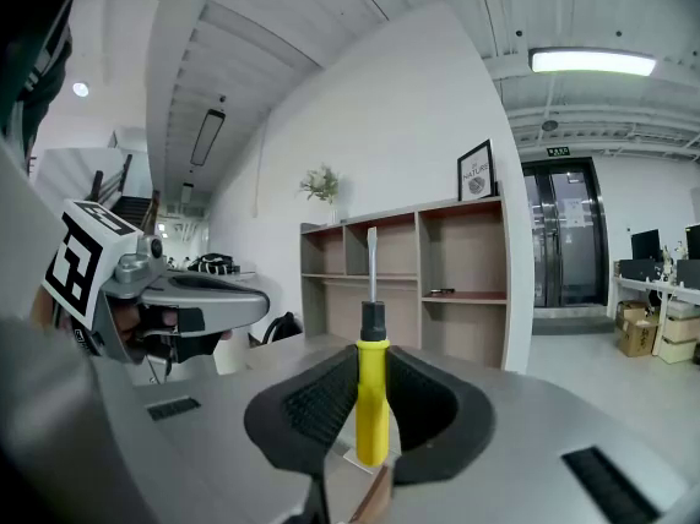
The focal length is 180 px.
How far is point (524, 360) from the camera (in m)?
0.481
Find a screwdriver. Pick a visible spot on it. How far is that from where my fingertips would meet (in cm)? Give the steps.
Where the fingertips would meet: at (358, 340), depth ≈ 10.7 cm
Screwdriver: at (370, 398), depth ≈ 9.9 cm
Forward = object depth − fingertip depth = 9.9 − 10.7 = -0.8 cm
Right of the fingertips ≈ 0.7 cm
Down from the fingertips ≈ 3.8 cm
Total distance = √(forward² + right² + down²) = √((-0.8)² + 0.7² + 3.8²) = 3.9 cm
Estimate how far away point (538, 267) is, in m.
2.542
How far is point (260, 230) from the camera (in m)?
1.583
